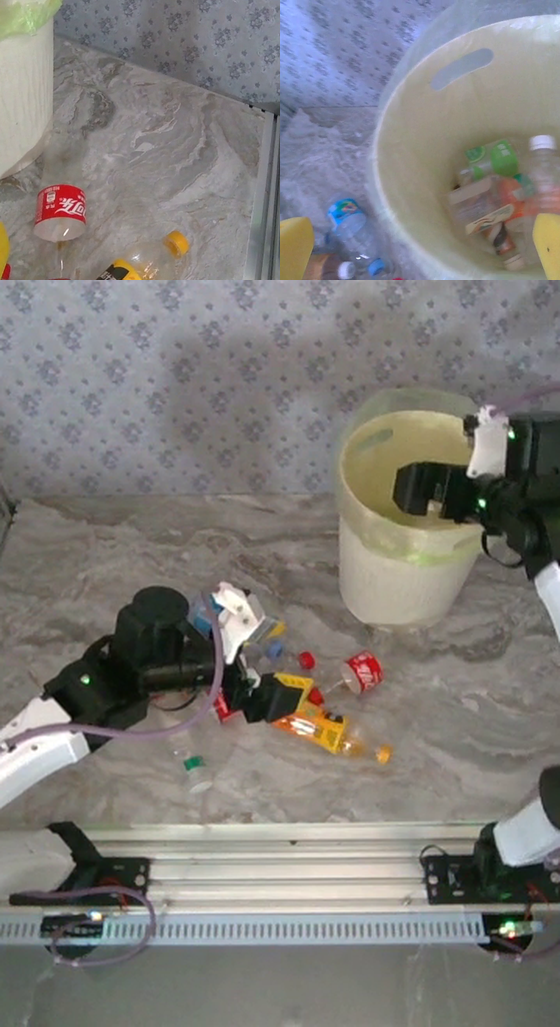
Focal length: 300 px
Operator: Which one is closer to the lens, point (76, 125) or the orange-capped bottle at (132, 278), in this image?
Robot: orange-capped bottle at (132, 278)
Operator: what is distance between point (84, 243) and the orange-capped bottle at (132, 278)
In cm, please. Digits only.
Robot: 10.5
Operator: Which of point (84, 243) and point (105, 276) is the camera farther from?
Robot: point (84, 243)
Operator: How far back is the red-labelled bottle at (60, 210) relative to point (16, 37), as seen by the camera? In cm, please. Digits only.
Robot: 5.8
